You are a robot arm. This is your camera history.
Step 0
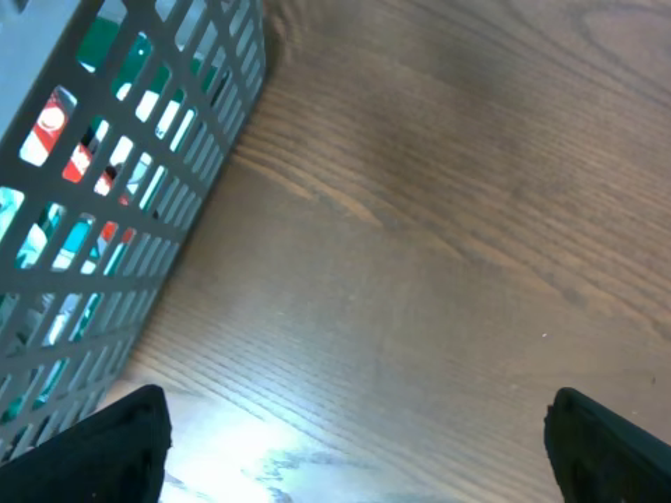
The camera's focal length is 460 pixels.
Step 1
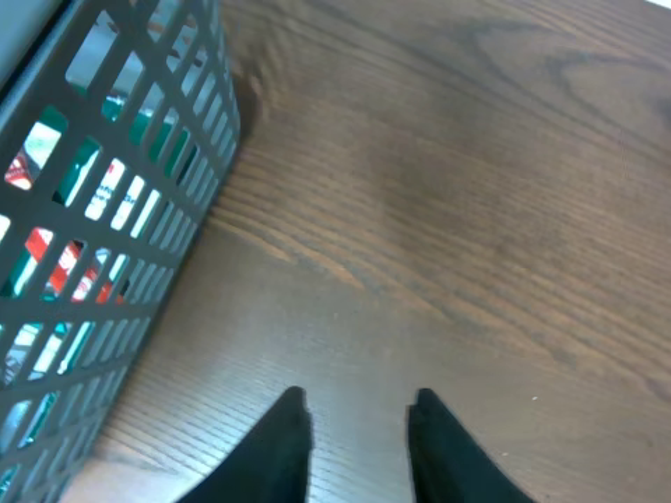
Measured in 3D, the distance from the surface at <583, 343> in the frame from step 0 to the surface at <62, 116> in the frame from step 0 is 38.6 cm.
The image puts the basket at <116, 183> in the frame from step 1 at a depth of 20.1 cm.
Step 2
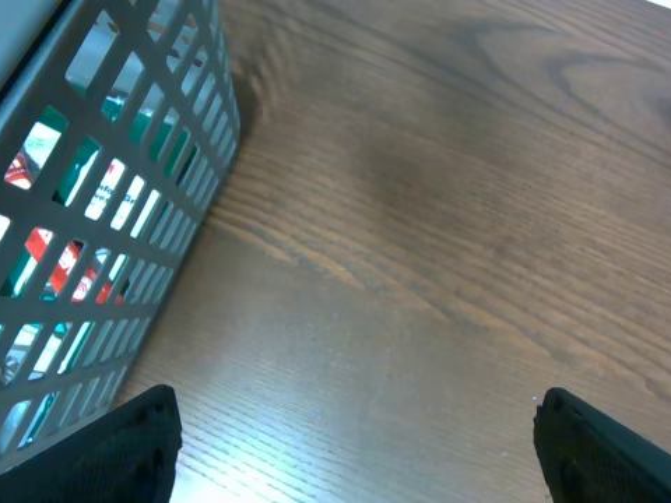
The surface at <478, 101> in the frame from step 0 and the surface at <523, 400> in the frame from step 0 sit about 25.8 cm from each other.
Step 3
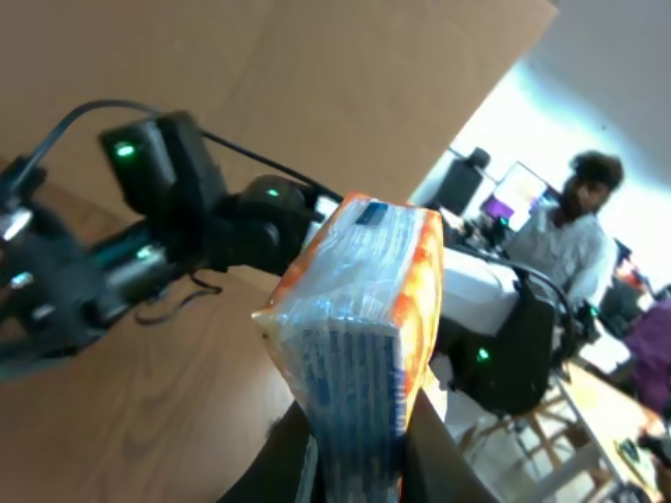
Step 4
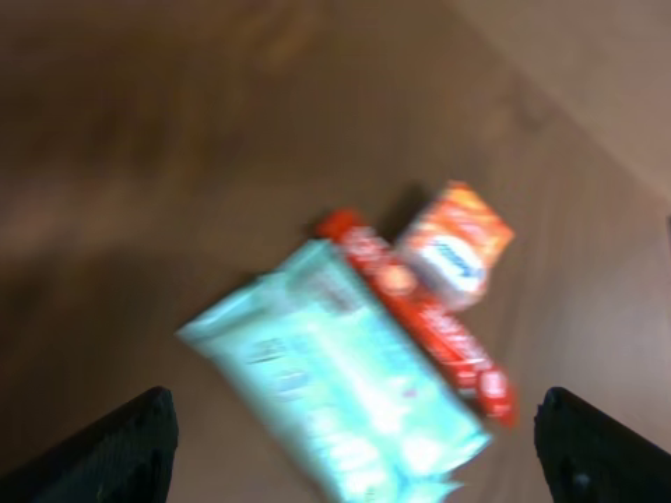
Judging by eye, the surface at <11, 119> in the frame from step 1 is 10.8 cm from the camera.
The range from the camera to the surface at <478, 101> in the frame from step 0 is 39.4 cm.
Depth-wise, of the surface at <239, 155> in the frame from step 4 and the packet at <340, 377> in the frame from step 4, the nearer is the packet at <340, 377> in the frame from step 4.
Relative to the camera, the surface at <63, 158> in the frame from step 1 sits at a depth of 15.6 cm.
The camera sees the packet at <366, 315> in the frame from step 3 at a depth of 6.8 cm.
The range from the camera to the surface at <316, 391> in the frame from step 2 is 35.8 cm.
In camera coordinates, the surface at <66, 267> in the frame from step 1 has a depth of 19.5 cm.
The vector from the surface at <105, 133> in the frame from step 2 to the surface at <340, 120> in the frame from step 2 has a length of 25.2 cm.
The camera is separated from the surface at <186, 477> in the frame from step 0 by 36.3 cm.
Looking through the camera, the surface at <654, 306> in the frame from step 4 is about 42.2 cm away.
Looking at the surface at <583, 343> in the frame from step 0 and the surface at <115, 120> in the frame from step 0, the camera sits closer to the surface at <115, 120> in the frame from step 0.
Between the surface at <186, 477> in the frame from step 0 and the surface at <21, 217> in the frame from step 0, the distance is 28.2 cm.
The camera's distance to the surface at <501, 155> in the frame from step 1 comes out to 39.0 cm.
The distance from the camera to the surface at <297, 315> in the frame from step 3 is 6.9 cm.
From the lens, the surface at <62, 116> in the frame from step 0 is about 16.0 cm away.
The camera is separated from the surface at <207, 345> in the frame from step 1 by 36.5 cm.
